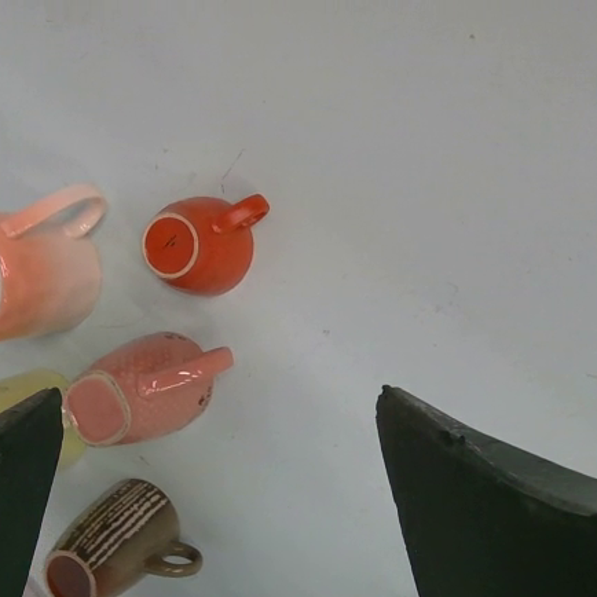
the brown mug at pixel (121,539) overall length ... 9.6 cm
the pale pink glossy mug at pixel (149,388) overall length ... 10.4 cm
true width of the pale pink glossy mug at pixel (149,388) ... 6.2 cm
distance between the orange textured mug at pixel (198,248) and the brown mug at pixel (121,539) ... 19.6 cm
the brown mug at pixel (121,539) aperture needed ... 6.1 cm
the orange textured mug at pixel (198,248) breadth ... 6.8 cm
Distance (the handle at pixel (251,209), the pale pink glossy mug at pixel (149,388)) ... 12.1 cm
